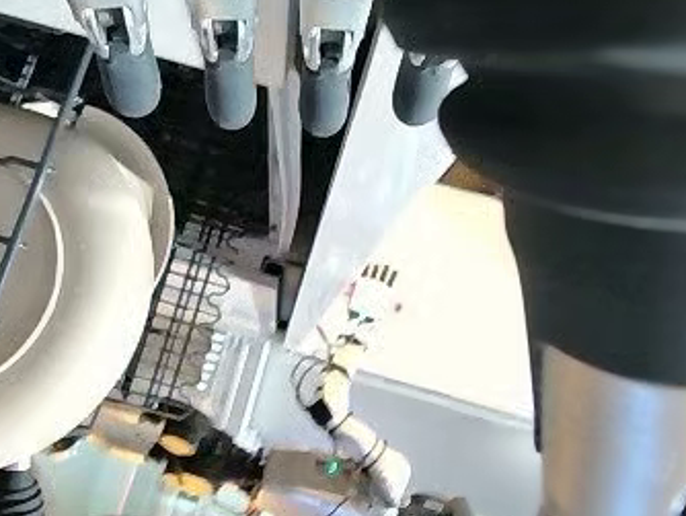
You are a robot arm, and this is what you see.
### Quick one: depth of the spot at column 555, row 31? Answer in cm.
The camera is 6.7 centimeters from the spot at column 555, row 31.

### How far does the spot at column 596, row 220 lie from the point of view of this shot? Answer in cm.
About 8.1 centimeters from the camera.

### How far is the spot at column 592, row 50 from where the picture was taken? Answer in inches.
Somewhere near 2.6 inches.

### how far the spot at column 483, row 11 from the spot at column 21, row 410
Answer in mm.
Best guess: 299 millimeters.

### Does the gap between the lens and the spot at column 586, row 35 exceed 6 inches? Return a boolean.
False

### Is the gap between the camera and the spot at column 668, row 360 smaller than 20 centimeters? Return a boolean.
True

